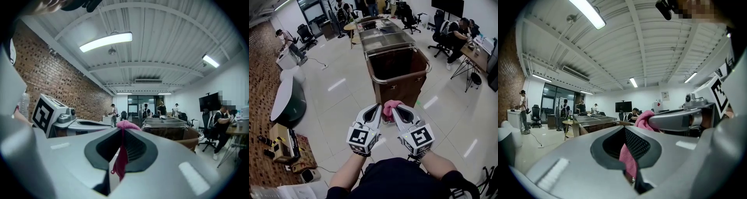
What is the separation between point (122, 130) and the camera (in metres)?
0.103
